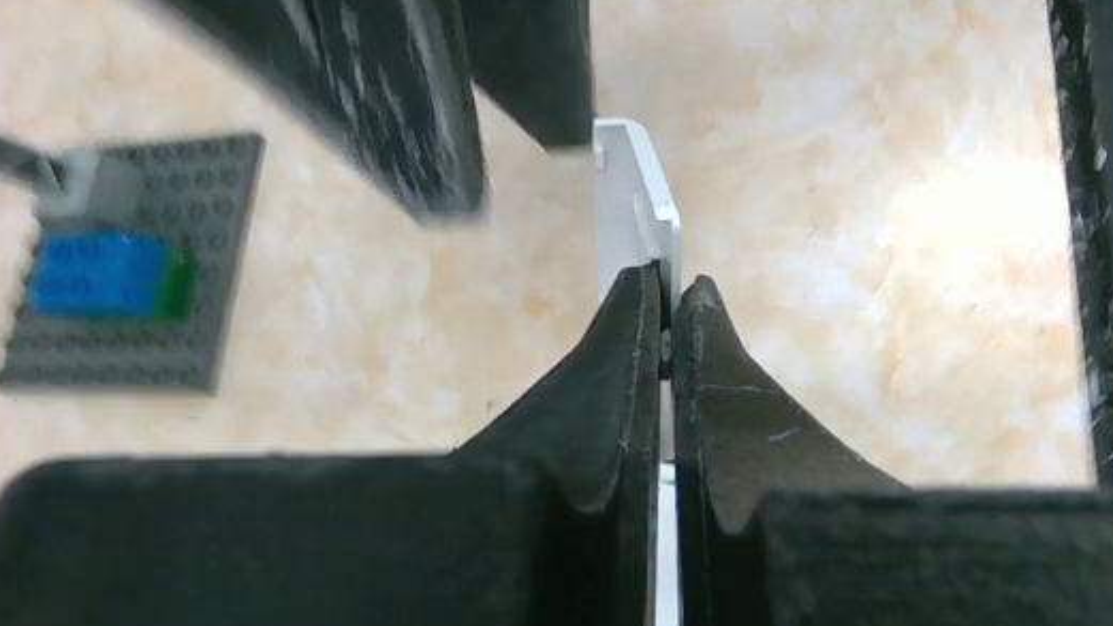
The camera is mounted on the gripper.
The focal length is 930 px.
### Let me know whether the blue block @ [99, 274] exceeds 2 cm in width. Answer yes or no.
Yes.

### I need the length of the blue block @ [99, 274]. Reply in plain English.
It's 6.0 cm long.

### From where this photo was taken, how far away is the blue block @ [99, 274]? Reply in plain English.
Depth: 40.0 cm.

